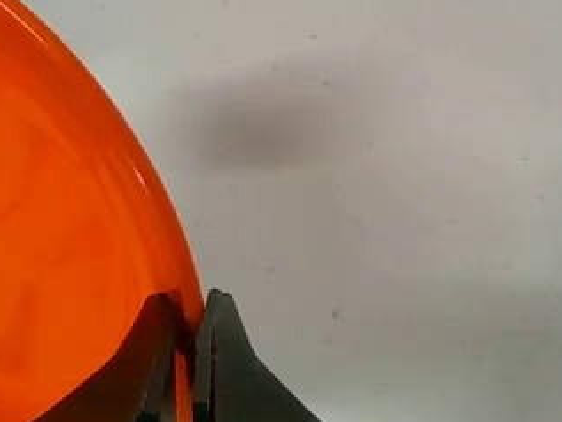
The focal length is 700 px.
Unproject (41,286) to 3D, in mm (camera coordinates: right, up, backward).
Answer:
(-61, -19, -172)

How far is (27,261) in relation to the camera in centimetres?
17.1

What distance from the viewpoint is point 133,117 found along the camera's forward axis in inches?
13.12

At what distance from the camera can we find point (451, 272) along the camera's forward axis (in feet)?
0.800

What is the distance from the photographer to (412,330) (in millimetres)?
260

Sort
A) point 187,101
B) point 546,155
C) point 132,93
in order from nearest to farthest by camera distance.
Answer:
point 546,155 → point 187,101 → point 132,93

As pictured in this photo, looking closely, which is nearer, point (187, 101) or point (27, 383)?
point (27, 383)

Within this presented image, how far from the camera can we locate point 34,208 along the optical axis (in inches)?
6.40

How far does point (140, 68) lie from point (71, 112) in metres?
0.189

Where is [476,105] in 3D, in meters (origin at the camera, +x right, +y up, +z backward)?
(0.060, 0.033, -0.224)

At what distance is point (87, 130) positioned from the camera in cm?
13.9

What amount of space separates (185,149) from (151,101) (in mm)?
29

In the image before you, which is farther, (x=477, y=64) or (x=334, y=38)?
(x=334, y=38)

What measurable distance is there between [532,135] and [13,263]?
0.153m

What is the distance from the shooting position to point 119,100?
1.106 ft

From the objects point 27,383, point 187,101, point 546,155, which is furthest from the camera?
point 187,101

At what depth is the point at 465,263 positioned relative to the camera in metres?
0.240

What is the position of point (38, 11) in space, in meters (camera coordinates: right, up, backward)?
(-0.130, 0.107, -0.365)

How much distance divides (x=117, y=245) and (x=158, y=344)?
5.2cm

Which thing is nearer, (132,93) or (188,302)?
(188,302)

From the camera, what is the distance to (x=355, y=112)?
0.252 m

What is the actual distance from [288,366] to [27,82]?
195 mm

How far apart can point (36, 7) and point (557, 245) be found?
286mm
